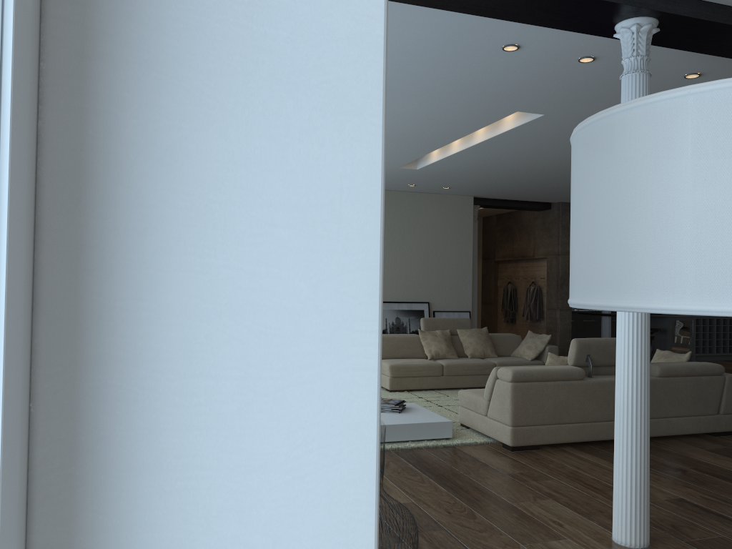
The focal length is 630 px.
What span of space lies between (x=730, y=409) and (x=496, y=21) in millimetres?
4586

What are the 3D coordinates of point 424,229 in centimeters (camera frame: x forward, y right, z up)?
(1077, 99, 76)

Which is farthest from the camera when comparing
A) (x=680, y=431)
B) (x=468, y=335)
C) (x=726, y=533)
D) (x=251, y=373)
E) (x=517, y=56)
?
(x=468, y=335)

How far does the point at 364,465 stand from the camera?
650 mm

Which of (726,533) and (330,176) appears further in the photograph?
(726,533)

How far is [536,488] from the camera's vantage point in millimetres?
4429

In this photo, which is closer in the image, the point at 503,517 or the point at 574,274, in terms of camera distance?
the point at 574,274

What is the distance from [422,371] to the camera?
8324mm

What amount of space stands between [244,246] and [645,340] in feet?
10.9

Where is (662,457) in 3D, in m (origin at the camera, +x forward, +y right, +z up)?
(5.31, 2.48, -1.53)

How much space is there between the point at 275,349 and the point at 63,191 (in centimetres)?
24

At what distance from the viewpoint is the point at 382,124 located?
66 centimetres

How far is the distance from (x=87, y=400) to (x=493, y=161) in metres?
7.86

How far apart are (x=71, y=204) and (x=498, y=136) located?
6.49 m

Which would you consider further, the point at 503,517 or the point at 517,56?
the point at 517,56

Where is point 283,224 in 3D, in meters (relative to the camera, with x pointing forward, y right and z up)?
(0.63, -0.08, 0.05)

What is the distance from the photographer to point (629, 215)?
1.10 metres

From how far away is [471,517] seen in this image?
3841mm

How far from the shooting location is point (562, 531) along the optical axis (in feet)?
12.0

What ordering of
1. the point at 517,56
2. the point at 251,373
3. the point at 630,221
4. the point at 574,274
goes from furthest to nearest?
the point at 517,56, the point at 574,274, the point at 630,221, the point at 251,373

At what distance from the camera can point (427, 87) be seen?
16.7ft

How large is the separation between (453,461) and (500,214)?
9298mm

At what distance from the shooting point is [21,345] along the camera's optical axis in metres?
0.51
